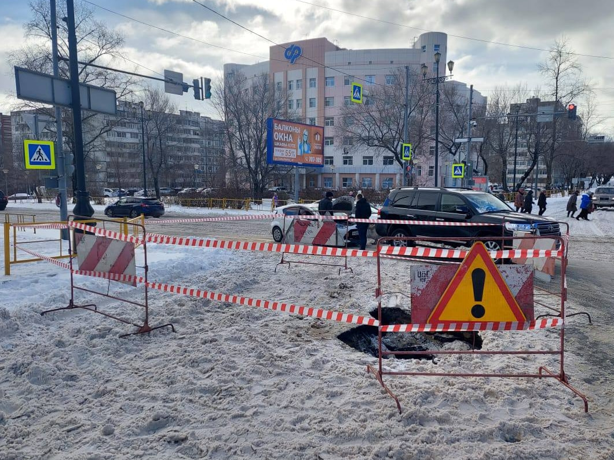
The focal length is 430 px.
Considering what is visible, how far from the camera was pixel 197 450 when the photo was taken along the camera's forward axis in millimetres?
3243

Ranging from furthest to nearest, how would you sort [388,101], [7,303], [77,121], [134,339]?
[388,101]
[77,121]
[7,303]
[134,339]

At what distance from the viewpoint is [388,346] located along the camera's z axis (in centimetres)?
564

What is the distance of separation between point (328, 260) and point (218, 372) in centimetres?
686

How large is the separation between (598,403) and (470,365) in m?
1.19

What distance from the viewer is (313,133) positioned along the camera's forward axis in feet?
98.5

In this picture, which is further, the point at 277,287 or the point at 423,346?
the point at 277,287

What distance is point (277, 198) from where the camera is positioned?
36716 mm

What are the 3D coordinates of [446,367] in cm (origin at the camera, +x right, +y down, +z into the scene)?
(154, 152, 466)

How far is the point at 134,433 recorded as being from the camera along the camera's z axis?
349cm

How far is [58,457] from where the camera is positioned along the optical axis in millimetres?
3180

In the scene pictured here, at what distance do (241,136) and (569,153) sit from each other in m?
39.0

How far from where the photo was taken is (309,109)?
2882 inches

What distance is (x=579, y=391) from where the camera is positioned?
4144 millimetres

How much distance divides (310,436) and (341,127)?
43613 millimetres

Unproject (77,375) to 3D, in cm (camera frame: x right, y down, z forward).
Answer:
(-240, 153, 451)

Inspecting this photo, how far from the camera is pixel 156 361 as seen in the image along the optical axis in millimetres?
4857

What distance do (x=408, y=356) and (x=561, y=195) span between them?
62931mm

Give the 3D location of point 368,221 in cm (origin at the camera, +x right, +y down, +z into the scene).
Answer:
(149, -20, 1032)

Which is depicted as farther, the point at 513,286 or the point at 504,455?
the point at 513,286

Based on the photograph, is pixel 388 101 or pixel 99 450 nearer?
pixel 99 450

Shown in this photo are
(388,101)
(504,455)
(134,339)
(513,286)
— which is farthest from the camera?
(388,101)

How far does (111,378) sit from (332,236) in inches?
279
